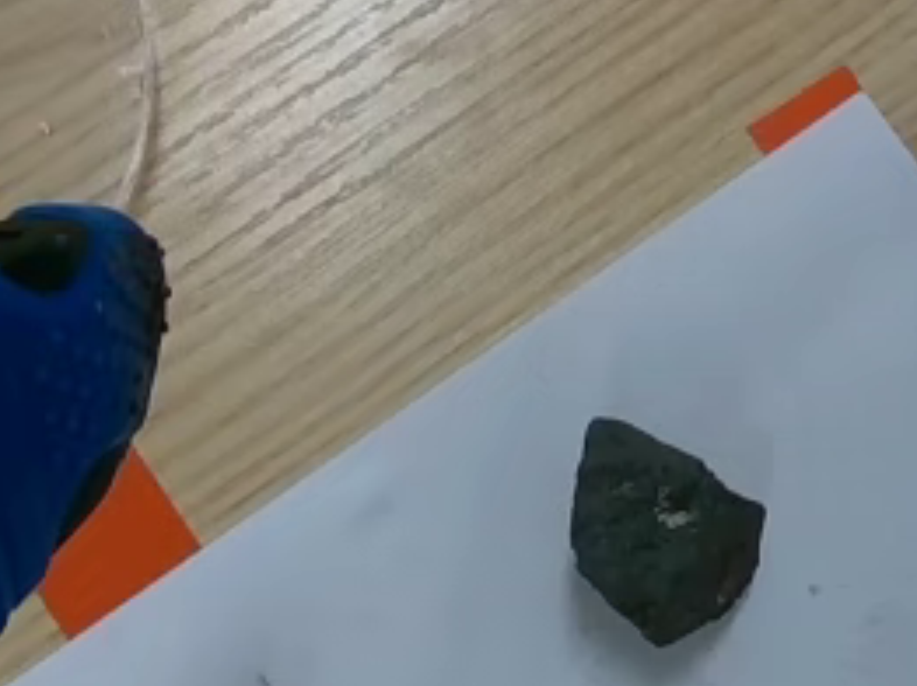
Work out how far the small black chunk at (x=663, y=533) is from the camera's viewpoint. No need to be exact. approx. 0.17 meters
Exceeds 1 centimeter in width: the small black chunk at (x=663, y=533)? yep
